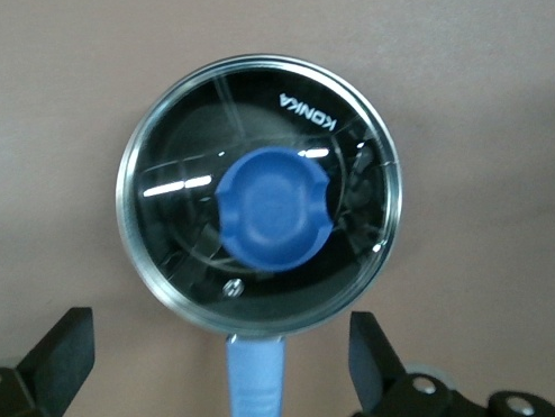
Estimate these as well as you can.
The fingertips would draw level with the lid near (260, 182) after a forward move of 5.8 cm.
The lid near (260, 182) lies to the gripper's right.
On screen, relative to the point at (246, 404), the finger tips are higher.
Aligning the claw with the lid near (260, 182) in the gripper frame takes 1.5 cm to the right and 5.2 cm up.
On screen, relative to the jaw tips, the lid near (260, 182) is higher.
